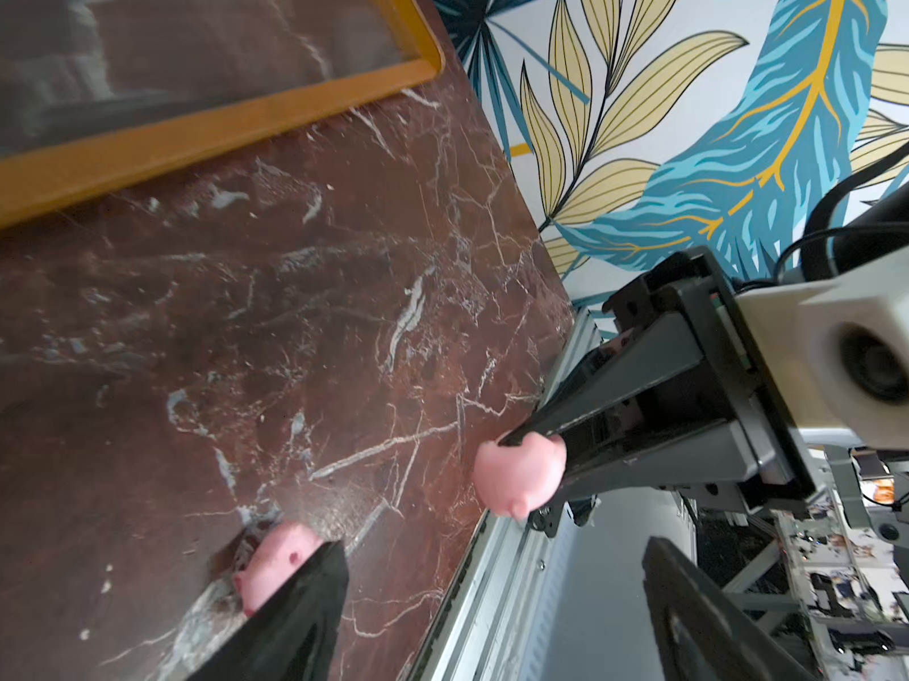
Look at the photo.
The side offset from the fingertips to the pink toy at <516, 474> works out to 0.7 centimetres right.
